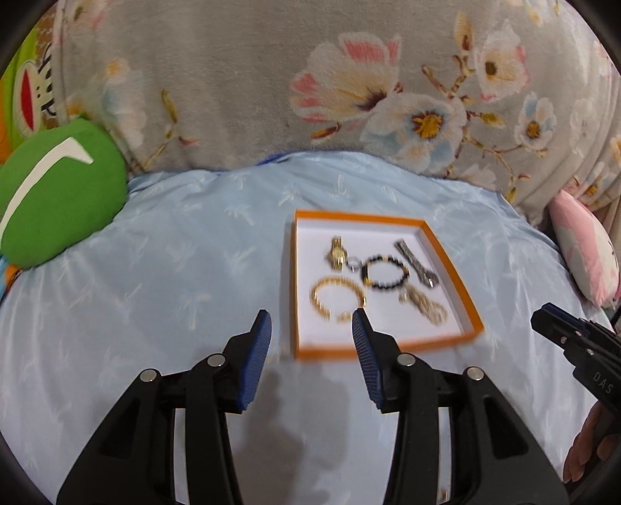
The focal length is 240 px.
<question>distance from camera to the spot at pixel (x=163, y=241)? In centimeters, please. Format: JSON</question>
<answer>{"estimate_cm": 28.2}</answer>
<question>distance from camera to the spot at pixel (x=183, y=391)? In centimeters, please. Format: JSON</question>
<answer>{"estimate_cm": 6.3}</answer>
<question>distance from camera to the spot at pixel (x=273, y=277)? In centimeters, please. Format: JSON</question>
<answer>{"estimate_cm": 27.0}</answer>
<question>distance from camera to the spot at pixel (x=325, y=454)? In centimeters, please. Format: JSON</question>
<answer>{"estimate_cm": 13.5}</answer>
<question>distance from camera to the spot at pixel (x=302, y=449)? In centimeters, please. Format: JSON</question>
<answer>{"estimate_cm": 13.7}</answer>
<question>distance from camera to the spot at pixel (x=171, y=131)? In centimeters, please. Format: JSON</question>
<answer>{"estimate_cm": 34.8}</answer>
<question>what's the real distance the spot at pixel (x=171, y=131) to the spot at pixel (x=302, y=449)
In centimeters, please. Format: JSON</question>
<answer>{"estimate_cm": 49.8}</answer>
<question>what depth is the spot at pixel (x=273, y=68) at
In centimeters, please. Format: JSON</question>
<answer>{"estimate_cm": 29.2}</answer>
